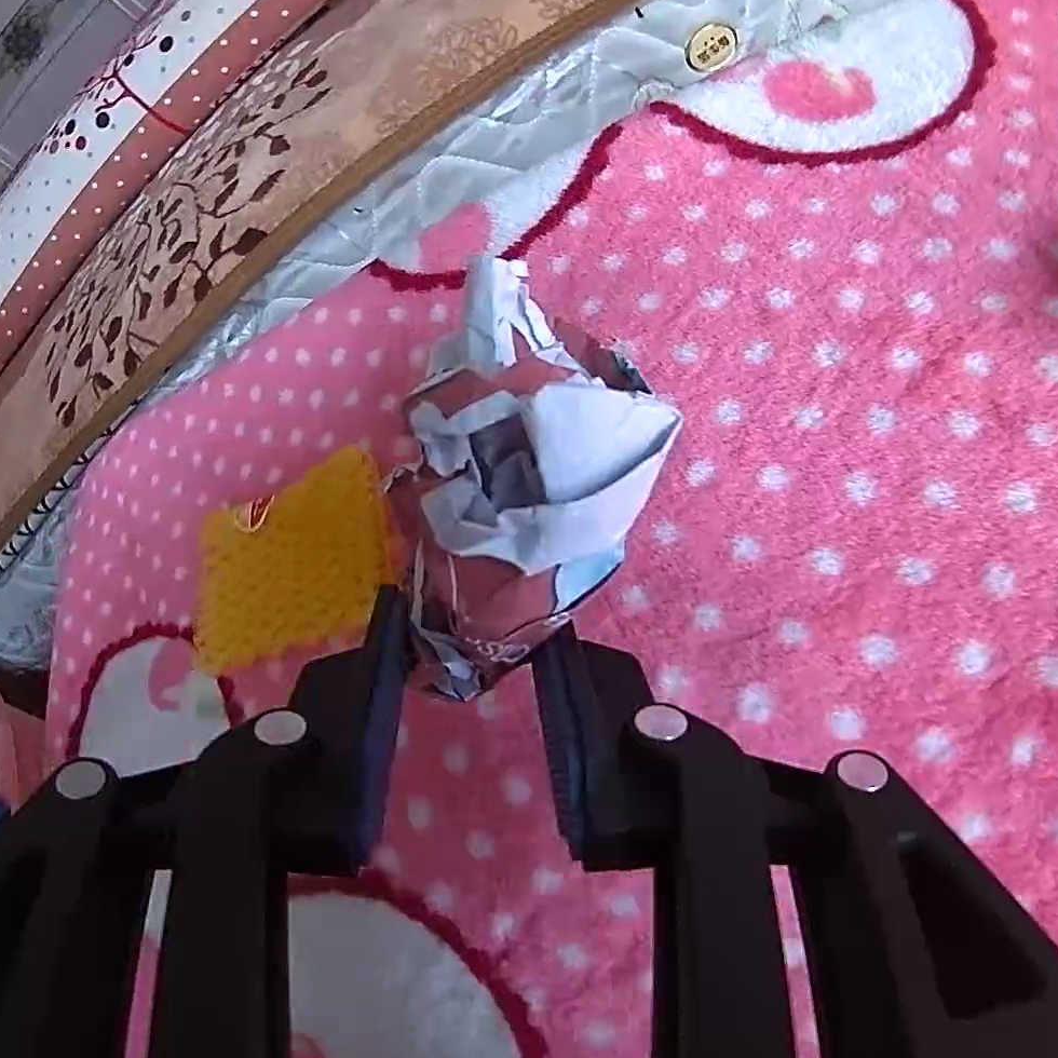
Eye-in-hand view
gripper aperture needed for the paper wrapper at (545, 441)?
3.1 centimetres
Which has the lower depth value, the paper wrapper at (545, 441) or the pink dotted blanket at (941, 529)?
the paper wrapper
